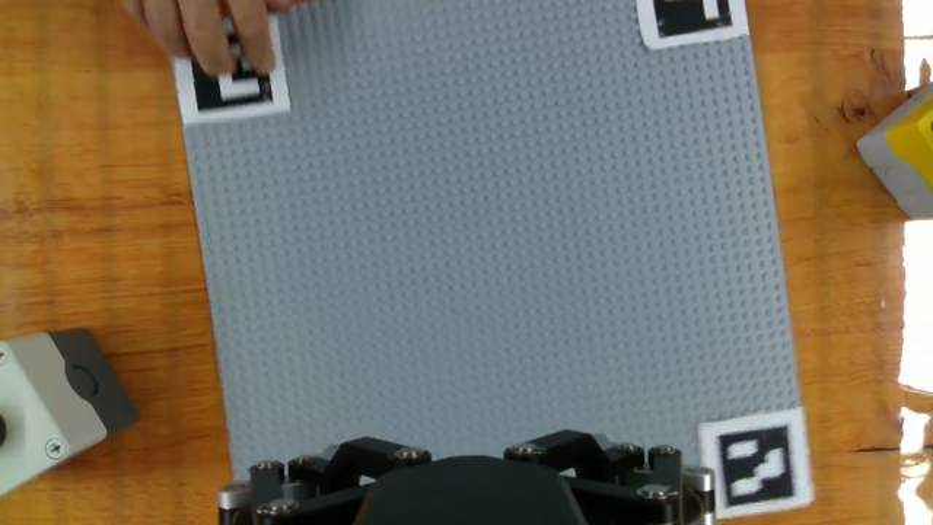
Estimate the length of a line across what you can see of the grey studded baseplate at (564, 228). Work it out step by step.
Actual span ≈ 38.7 cm
Opposite edges: (202, 240), (776, 222)
Apparent span = sqrt((776 - 202)^2 + (240 - 222)^2) = 574 px
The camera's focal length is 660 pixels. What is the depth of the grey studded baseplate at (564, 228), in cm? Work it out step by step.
Distance = focal length * actual span / apparent span = 660 * 38.7 / 574 = 44.5 cm
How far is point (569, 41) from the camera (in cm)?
44.3
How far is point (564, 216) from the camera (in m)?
0.445
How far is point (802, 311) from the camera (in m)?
0.450
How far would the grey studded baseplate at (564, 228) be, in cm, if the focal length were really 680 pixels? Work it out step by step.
Distance = focal length * actual span / apparent span = 680 * 38.7 / 574 = 45.8 cm
